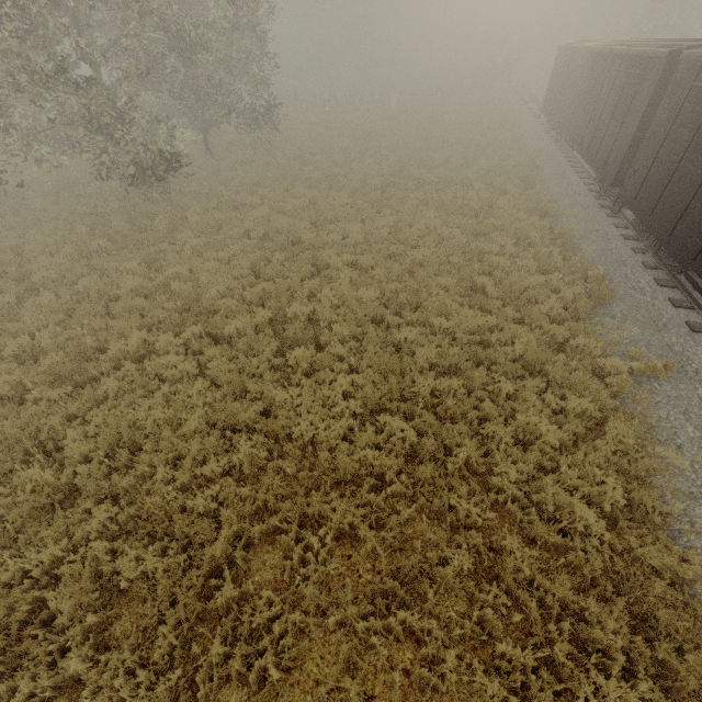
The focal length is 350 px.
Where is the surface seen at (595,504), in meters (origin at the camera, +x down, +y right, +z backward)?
(2.44, 3.89, -5.60)

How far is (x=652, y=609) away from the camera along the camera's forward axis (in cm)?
447

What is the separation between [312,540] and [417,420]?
275 centimetres

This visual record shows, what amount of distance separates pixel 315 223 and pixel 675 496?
1345cm

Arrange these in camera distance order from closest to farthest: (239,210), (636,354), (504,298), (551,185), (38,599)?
(38,599) < (636,354) < (504,298) < (239,210) < (551,185)

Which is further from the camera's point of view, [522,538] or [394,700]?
[522,538]

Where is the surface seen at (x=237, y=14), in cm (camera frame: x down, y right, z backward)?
(-1559, -527, -1628)

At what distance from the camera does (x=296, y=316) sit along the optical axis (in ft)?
30.7

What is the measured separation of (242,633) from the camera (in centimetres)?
441

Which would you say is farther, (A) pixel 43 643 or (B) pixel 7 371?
(B) pixel 7 371

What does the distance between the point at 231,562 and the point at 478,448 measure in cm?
456

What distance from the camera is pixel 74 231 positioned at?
12594mm

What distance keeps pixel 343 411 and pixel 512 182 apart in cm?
1751

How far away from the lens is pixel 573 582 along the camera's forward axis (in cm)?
489

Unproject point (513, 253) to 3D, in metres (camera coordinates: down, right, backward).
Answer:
(-3.26, 5.47, -11.79)

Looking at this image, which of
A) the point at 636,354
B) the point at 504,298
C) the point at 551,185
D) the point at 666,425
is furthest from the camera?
the point at 551,185

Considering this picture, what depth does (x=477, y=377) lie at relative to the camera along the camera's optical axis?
7531 millimetres

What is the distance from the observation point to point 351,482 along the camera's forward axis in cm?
606

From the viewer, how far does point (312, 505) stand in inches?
218

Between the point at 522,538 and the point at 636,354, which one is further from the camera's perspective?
the point at 636,354

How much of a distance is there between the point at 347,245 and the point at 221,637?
11188 mm

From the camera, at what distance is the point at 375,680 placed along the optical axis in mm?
4188
